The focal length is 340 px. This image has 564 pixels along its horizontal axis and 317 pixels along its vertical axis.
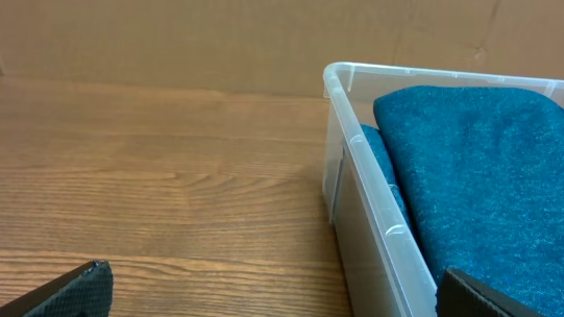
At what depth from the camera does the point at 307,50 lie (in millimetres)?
576

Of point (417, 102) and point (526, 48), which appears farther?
point (526, 48)

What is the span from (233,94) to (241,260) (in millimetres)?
362

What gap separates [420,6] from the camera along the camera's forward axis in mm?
549

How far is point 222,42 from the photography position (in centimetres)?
56.2

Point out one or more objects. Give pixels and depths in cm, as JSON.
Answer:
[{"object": "container wall", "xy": [377, 219], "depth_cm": 17.1}, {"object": "blue cloth", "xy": [491, 181], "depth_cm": 20.7}]

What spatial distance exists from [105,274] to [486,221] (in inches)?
7.23

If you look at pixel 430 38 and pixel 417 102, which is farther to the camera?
pixel 430 38

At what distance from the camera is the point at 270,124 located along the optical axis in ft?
1.677

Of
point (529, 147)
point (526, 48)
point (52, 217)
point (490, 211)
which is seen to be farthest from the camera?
point (526, 48)

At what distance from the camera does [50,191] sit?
34.2 centimetres

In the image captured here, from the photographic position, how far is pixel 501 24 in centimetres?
57.0

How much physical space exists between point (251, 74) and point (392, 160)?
0.413 metres

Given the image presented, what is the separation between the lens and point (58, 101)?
0.511 m

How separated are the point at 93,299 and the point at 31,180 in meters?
0.344

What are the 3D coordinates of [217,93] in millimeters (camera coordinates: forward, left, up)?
(590, 113, 114)

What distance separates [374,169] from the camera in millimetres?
193

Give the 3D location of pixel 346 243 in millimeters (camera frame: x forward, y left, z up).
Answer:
(288, -55, -72)
